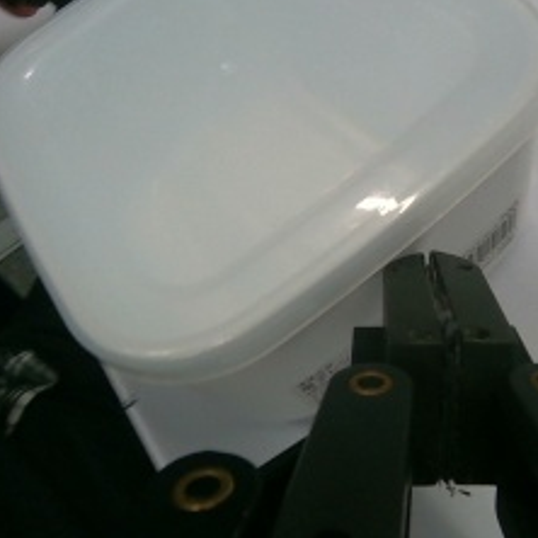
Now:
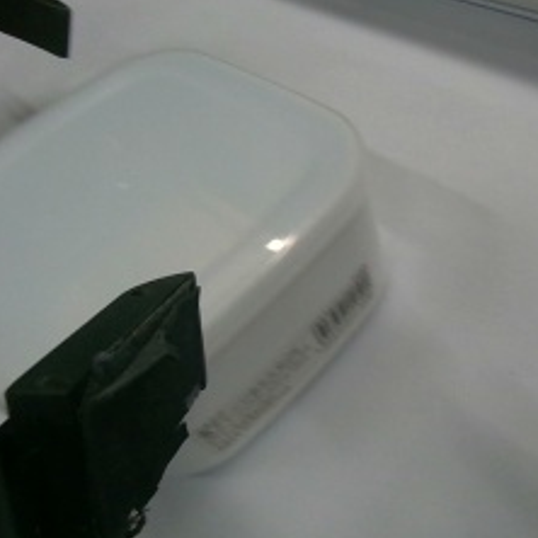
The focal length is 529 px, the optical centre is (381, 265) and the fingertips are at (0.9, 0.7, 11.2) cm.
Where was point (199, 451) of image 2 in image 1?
[297, 402]
